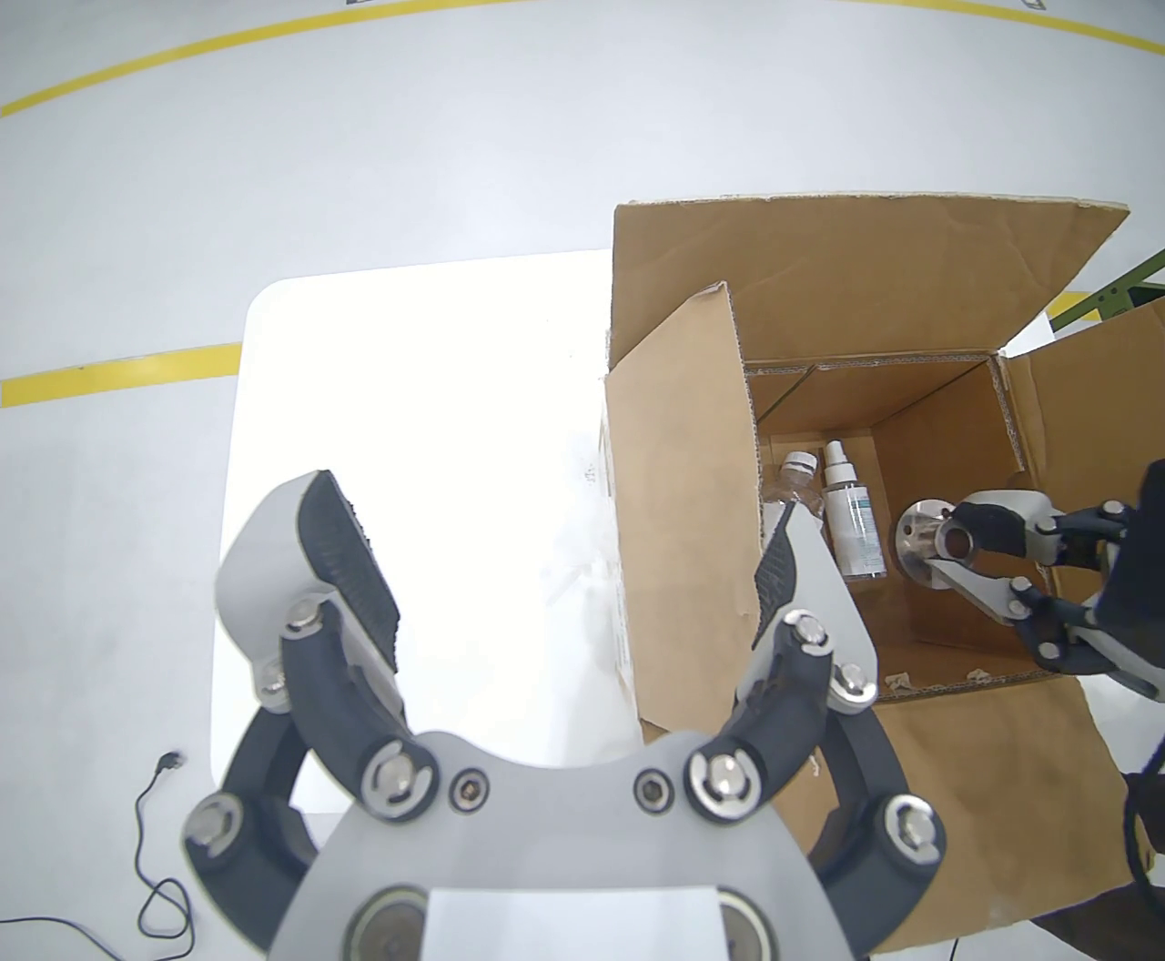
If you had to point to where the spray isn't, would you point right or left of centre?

left

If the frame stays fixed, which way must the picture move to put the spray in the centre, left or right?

left

